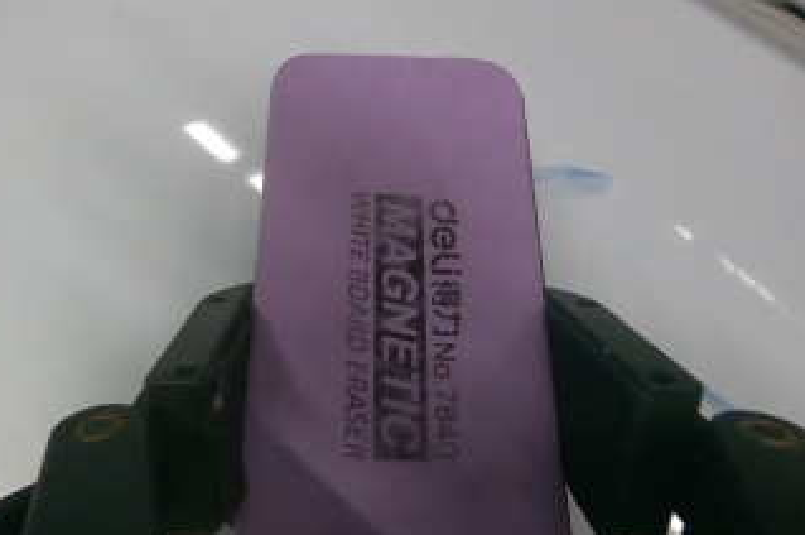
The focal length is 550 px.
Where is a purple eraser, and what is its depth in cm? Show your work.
Position in the image: (405, 508)
Edges: (256, 329), (543, 329)
Size in the image = 543 − 256 = 287 px
Real size ≈ 4.2 cm
Distance = focal length × real size ÷ size in the image = 550 × 4.2 ÷ 287 = 8.0 cm
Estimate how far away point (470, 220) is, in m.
0.086
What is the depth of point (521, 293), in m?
0.082
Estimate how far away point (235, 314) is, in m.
0.080
